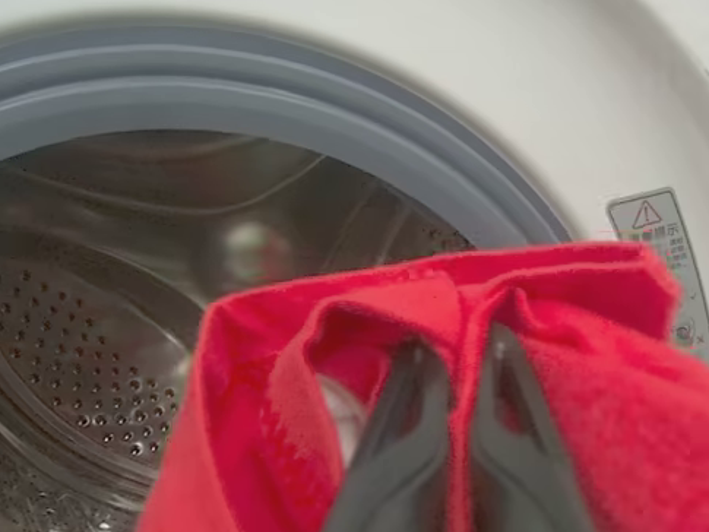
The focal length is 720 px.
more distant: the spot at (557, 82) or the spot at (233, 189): the spot at (233, 189)
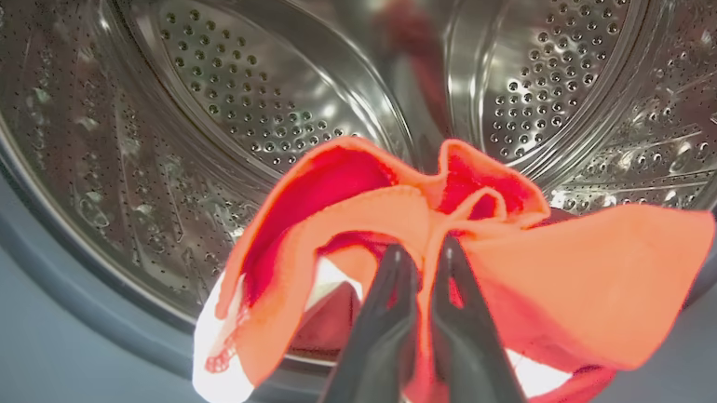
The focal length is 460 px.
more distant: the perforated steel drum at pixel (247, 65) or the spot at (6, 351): the perforated steel drum at pixel (247, 65)
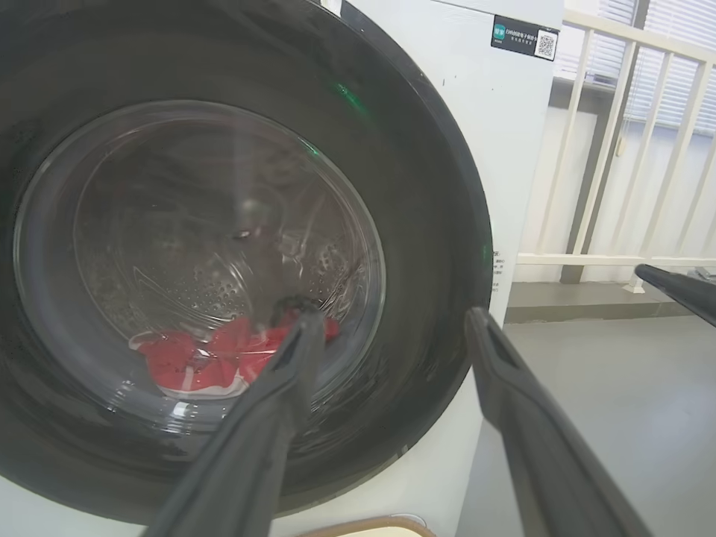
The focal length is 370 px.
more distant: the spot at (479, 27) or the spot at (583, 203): the spot at (583, 203)
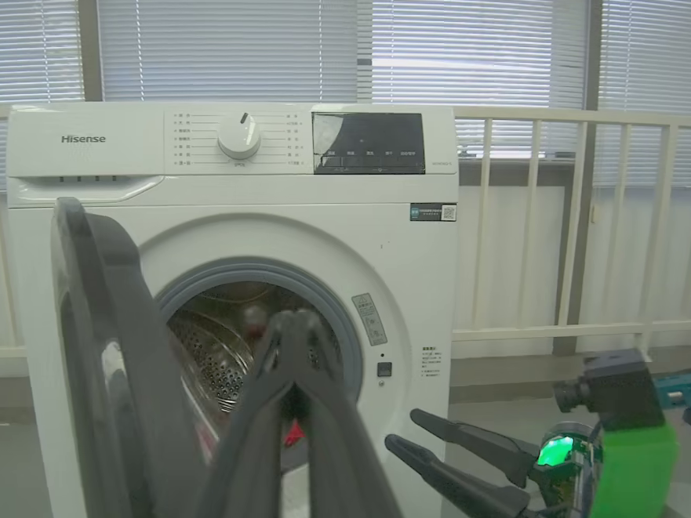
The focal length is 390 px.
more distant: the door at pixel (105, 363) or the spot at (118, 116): the spot at (118, 116)
